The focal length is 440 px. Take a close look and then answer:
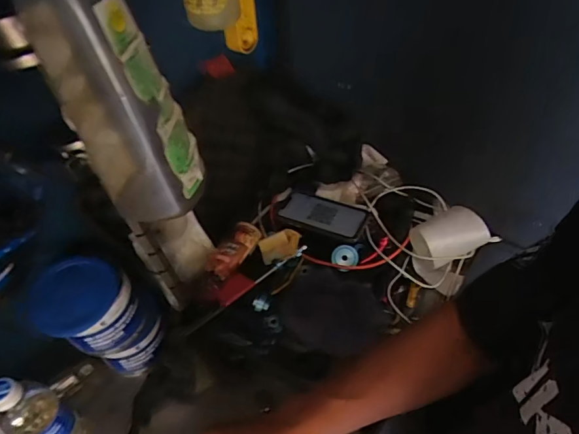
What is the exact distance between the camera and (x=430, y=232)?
0.696m

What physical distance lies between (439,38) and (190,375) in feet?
2.052

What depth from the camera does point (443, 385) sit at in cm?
44.6

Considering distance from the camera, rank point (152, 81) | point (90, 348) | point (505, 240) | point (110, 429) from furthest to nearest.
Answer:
point (505, 240)
point (110, 429)
point (90, 348)
point (152, 81)

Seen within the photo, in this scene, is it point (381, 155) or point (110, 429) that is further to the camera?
point (381, 155)

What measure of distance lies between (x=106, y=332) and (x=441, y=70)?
2.209ft

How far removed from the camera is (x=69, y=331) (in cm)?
53.8

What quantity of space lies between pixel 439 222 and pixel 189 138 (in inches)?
20.11

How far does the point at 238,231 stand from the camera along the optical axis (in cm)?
72.5

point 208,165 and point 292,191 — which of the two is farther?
point 292,191

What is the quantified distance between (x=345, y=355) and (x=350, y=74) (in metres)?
0.479

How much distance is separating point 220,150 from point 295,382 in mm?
374

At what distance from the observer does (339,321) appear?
0.597 m

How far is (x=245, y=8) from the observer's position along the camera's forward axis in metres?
0.650

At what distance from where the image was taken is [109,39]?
230 millimetres

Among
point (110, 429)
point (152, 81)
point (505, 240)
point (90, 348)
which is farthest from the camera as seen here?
point (505, 240)

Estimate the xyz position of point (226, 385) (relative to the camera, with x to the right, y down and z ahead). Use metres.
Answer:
(-0.087, 0.236, 0.624)

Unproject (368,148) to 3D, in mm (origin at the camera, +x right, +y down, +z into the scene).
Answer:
(142, -123, 784)

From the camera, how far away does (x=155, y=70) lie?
0.264m

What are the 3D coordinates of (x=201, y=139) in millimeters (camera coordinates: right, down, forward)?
(-138, -122, 707)

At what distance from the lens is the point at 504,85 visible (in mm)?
799

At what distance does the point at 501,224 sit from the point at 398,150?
22.6cm
